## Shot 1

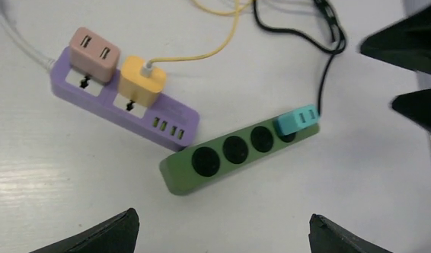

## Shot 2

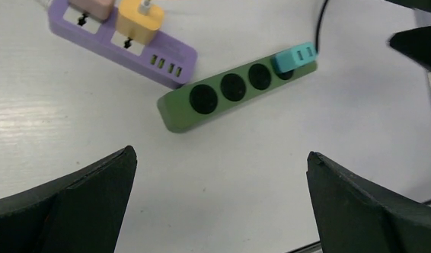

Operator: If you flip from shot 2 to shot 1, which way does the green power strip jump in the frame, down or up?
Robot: down
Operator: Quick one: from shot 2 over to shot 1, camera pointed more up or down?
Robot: up
